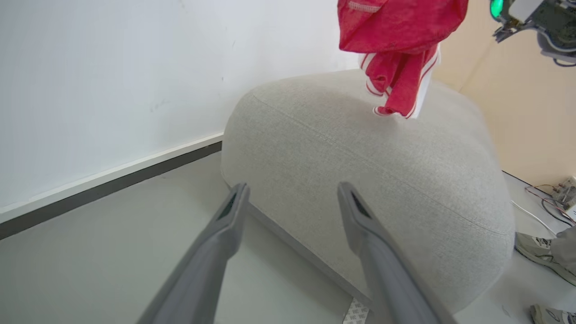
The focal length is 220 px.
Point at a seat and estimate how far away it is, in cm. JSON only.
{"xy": [359, 179], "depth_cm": 33.8}
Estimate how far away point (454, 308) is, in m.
0.317
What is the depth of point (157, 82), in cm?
49.1
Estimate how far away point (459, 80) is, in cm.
119.7
